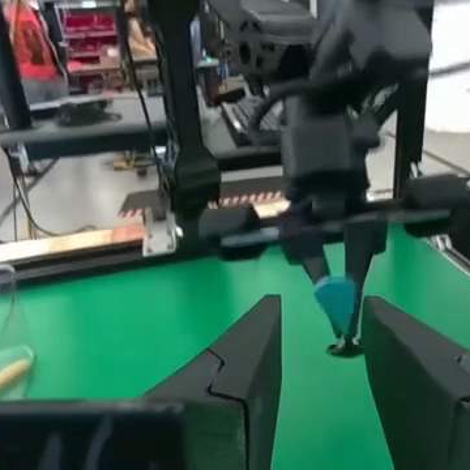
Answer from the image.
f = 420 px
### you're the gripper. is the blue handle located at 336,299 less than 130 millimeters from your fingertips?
no

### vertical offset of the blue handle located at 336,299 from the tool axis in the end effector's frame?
down by 80 millimeters

